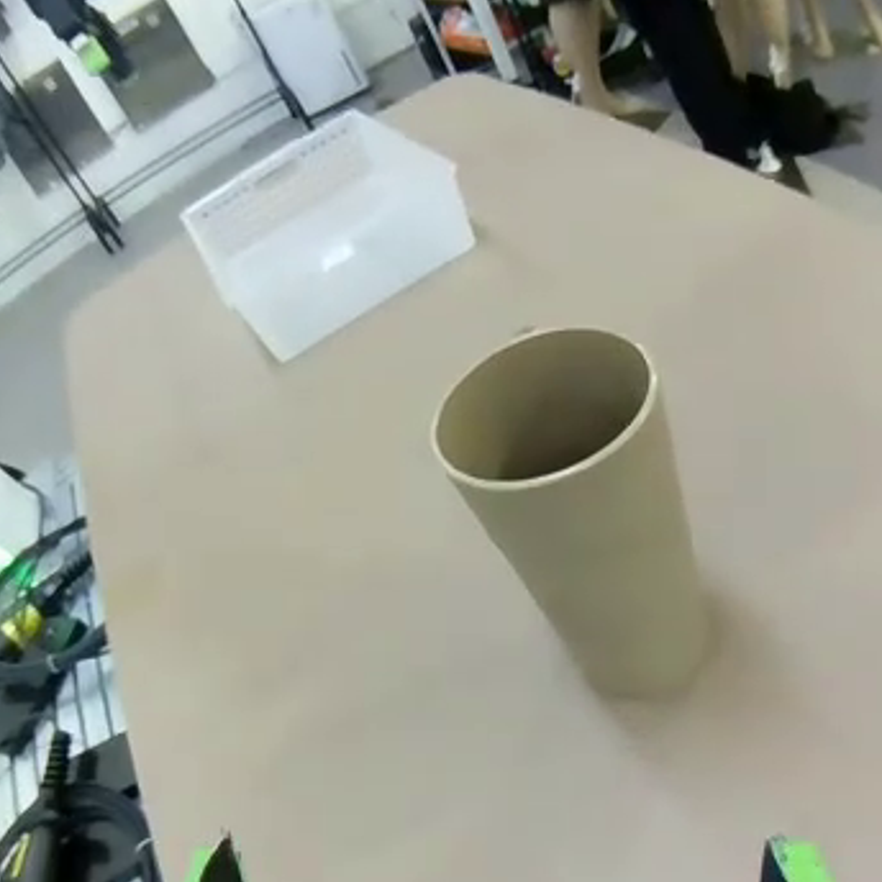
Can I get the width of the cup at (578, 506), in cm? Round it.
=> 8 centimetres
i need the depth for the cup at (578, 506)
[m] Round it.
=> 0.32 metres
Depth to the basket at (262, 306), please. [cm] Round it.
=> 68 centimetres
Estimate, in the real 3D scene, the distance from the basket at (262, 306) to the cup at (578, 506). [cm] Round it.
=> 45 centimetres
